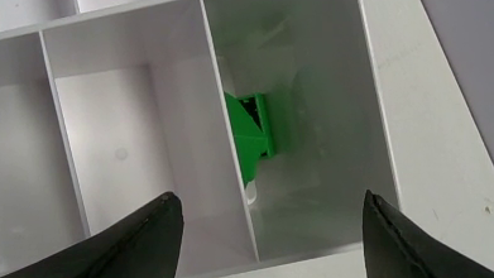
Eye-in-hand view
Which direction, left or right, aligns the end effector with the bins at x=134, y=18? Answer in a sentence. The side of the gripper that the bins at x=134, y=18 is on is the left.
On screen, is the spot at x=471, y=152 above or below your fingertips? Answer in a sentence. In the image, the spot at x=471, y=152 is above the fingertips.
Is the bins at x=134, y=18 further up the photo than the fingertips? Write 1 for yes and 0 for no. 1.
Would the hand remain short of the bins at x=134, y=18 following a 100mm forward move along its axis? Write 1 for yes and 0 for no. 0
